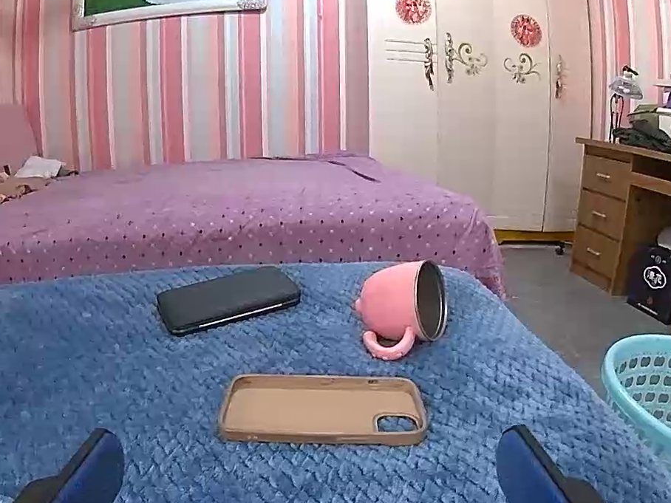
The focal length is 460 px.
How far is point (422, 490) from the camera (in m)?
0.26
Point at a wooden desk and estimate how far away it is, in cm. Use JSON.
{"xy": [654, 210], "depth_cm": 169.4}
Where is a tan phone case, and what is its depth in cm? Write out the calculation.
Pixel: (321, 408)
Edge pixels: (221, 407), (427, 412)
Apparent size = sqrt((427 - 221)^2 + (412 - 407)^2) = 206 px
Physical size ≈ 15.3 cm
Distance = focal length * physical size / apparent size = 460 * 15.3 / 206 = 34.2 cm
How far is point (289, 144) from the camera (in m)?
2.92
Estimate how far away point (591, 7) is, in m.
2.14
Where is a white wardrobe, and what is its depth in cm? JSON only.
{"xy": [461, 57], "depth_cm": 223.9}
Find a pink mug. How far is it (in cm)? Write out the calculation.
Pixel: (403, 309)
Edge pixels: (392, 266), (412, 348)
Apparent size = sqrt((412 - 392)^2 + (348 - 266)^2) = 84 px
Physical size ≈ 7.9 cm
Distance = focal length * physical size / apparent size = 460 * 7.9 / 84 = 43.3 cm
